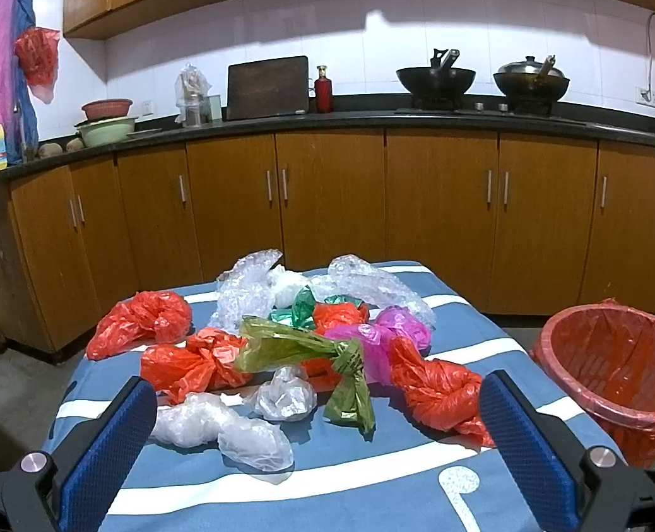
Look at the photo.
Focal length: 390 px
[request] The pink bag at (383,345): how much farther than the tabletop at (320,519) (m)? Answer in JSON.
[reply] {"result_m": 0.12}
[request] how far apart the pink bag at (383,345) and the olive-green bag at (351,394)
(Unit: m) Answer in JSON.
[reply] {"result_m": 0.06}
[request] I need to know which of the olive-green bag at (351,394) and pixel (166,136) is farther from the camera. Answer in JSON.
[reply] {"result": "pixel (166,136)"}
